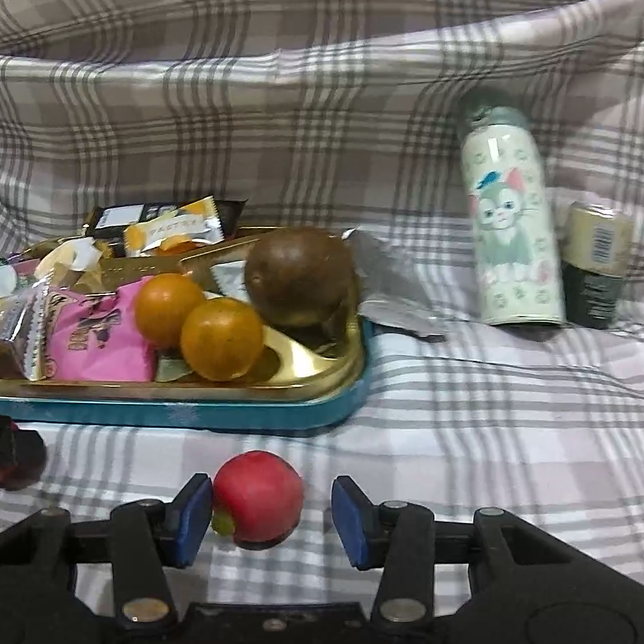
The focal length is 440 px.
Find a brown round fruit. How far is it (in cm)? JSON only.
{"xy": [299, 271], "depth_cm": 23.0}
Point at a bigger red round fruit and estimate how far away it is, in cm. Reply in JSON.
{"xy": [257, 486], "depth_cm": 13.0}
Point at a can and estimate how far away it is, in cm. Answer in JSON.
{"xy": [596, 247], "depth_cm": 25.1}
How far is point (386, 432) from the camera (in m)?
0.212
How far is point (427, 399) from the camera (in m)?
0.226
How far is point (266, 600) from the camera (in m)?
0.153
